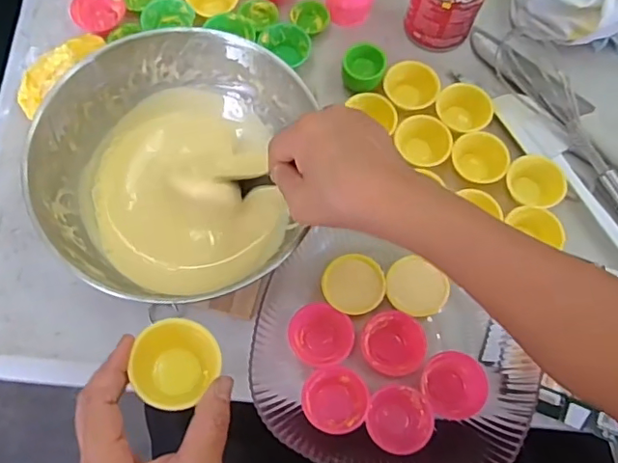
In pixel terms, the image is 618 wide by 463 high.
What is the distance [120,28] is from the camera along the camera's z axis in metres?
0.603

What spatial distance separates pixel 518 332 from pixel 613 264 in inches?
9.70

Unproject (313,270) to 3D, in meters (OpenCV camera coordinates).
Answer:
(0.003, 0.038, 0.513)

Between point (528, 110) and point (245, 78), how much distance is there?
29.4 centimetres

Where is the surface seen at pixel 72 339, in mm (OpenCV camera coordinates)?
(-219, 100, 484)

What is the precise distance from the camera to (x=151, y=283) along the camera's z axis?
1.514 feet

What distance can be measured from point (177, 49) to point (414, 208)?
27.9 centimetres

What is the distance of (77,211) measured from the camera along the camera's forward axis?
1.559ft

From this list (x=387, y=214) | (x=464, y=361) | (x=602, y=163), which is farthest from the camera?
(x=602, y=163)

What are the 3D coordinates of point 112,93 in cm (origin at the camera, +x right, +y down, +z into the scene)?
(-18.1, -12.5, 50.4)

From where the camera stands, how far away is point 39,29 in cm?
61.4

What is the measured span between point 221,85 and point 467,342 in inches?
13.01

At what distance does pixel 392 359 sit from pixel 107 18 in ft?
1.582

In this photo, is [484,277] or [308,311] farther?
[308,311]

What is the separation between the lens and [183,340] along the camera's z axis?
0.336 metres

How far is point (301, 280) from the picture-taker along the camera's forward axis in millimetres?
510

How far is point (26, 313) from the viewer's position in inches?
19.35

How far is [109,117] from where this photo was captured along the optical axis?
0.511m

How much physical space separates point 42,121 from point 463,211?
1.128 feet

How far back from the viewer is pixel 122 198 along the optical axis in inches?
19.26

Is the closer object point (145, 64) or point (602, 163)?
point (145, 64)

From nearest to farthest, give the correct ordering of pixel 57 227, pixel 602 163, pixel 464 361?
pixel 57 227, pixel 464 361, pixel 602 163
